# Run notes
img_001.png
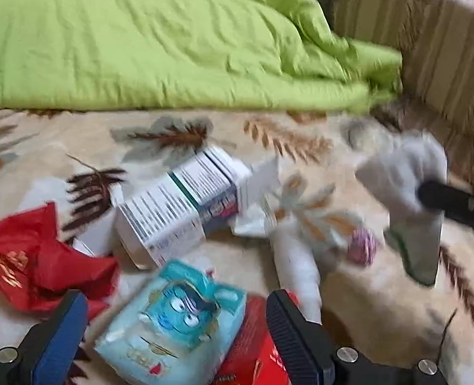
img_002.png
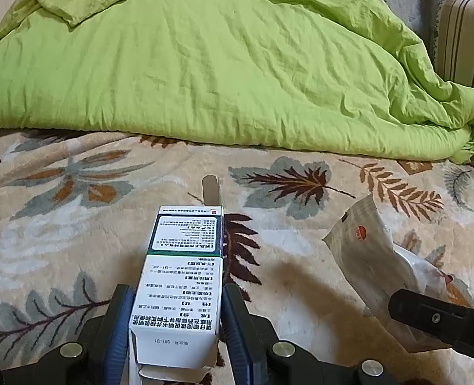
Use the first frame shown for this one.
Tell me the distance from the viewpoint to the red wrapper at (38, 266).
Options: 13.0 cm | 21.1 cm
13.0 cm
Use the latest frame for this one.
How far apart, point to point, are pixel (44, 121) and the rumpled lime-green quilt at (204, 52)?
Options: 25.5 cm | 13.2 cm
25.5 cm
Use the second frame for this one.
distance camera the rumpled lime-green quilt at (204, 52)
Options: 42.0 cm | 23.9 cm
42.0 cm
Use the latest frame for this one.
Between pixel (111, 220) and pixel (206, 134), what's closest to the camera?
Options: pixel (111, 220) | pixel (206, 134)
pixel (111, 220)
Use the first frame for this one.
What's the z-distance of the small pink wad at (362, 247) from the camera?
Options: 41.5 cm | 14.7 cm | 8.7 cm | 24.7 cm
24.7 cm
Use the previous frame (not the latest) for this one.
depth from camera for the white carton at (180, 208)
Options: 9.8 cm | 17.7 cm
17.7 cm
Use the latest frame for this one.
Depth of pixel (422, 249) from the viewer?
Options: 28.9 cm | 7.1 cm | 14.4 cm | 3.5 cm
28.9 cm
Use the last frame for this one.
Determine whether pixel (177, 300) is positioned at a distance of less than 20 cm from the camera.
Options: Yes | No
Yes
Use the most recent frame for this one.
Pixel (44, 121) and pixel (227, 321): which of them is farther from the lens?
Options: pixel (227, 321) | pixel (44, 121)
pixel (44, 121)
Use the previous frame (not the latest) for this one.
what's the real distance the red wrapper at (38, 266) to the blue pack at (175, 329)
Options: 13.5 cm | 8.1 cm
8.1 cm
